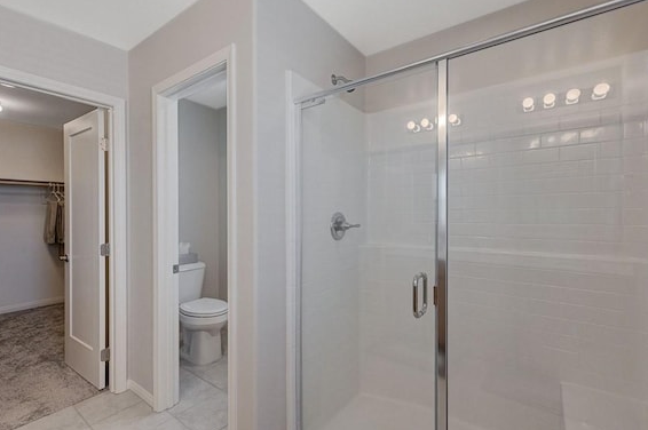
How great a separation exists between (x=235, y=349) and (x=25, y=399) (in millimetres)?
1710

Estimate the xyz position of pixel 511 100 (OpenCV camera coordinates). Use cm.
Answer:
(108, -67, 178)

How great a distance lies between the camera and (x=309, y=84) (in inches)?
69.0

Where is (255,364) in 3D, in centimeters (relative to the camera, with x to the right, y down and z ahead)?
(-32, 69, 144)

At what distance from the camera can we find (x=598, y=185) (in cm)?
159

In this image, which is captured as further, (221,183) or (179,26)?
(221,183)

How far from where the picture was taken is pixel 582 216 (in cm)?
162

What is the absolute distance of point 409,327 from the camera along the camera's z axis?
196 cm

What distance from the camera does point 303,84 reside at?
5.60 ft

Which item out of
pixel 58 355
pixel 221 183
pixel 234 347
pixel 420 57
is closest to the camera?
pixel 234 347

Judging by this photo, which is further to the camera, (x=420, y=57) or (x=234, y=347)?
(x=420, y=57)

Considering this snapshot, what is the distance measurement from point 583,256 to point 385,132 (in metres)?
1.31

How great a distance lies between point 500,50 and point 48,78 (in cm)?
270

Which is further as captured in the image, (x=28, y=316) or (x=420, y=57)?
(x=28, y=316)

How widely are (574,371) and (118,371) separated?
9.11 ft

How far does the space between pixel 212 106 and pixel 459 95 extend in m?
2.66

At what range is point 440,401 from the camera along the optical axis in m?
1.40

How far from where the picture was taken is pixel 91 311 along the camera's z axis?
2229 mm

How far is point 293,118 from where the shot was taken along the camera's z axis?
1.63 m

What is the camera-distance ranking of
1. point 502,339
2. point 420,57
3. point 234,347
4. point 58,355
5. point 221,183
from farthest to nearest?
point 221,183, point 58,355, point 420,57, point 502,339, point 234,347

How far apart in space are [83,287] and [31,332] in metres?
1.65

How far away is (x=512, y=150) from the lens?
1784mm

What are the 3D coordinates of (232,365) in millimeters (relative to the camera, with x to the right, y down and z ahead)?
(-439, 724, 1494)
